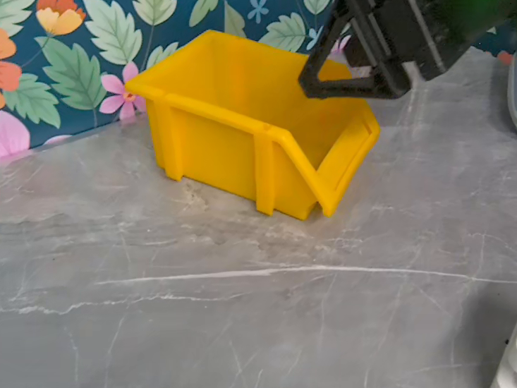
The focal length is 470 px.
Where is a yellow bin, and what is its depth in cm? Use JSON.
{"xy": [272, 145], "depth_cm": 34.1}
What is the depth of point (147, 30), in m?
0.474
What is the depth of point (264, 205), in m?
0.379
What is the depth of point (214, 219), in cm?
38.6
